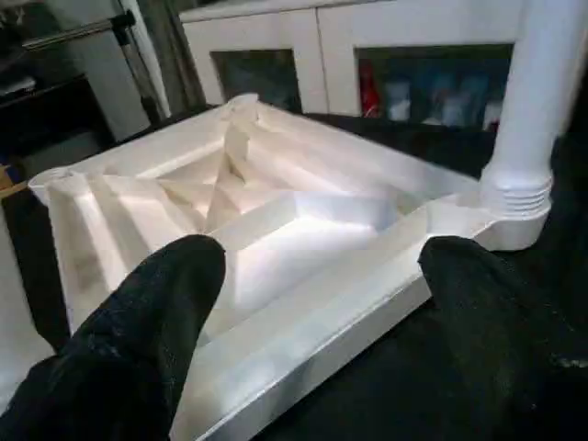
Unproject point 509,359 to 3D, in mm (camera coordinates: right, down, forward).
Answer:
(42, 26, 69)

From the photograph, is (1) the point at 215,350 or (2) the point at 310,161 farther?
(2) the point at 310,161

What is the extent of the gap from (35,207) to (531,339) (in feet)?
2.06

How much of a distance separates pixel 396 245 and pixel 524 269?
11.3 centimetres

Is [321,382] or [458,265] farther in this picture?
[321,382]

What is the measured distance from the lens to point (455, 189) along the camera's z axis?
344 mm

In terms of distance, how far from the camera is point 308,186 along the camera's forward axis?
435 mm

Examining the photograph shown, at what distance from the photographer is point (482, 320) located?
0.08 meters

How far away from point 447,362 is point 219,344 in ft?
0.49

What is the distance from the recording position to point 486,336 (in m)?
0.08

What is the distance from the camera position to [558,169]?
0.41m

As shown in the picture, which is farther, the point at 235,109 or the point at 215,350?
the point at 235,109

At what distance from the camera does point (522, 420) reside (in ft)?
0.21

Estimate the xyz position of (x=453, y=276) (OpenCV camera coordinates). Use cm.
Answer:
(3.9, 1.3, 8.8)

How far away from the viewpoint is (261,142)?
1.817ft

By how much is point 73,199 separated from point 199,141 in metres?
0.21

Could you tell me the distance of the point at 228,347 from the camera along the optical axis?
0.767 ft
